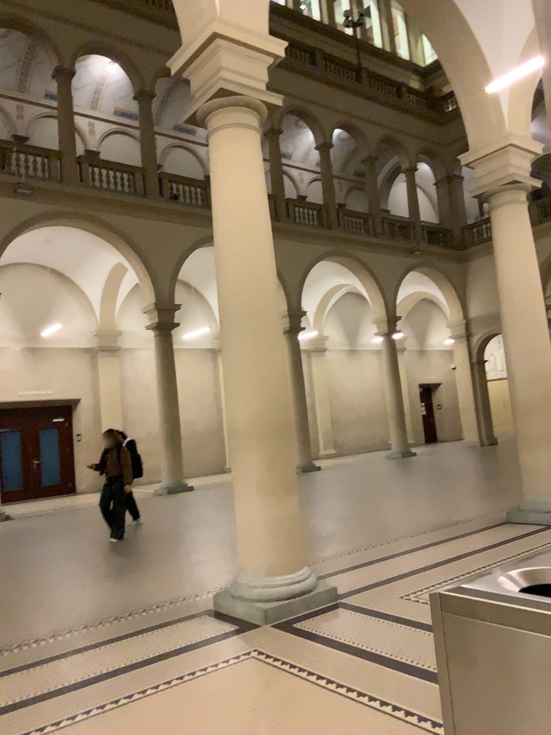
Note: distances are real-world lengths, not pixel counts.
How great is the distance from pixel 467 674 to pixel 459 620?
12cm

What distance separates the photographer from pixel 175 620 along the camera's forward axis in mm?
4543

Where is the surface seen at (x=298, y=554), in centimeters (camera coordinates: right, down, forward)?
(19, 155, 488)

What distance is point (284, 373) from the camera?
16.1 feet

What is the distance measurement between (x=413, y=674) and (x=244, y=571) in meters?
1.89

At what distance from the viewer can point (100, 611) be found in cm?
478

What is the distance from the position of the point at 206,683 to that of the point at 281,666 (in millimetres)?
450

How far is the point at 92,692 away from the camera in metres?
3.47

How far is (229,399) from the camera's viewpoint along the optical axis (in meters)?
4.89

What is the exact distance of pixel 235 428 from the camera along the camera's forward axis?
4.86 m

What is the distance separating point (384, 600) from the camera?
4617 mm

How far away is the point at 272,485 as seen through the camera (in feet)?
15.6

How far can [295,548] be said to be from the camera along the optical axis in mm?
4840

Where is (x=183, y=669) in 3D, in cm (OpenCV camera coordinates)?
(-54, 186, 368)

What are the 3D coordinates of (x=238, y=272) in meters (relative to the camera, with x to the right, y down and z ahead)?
(-0.29, -0.70, 4.94)
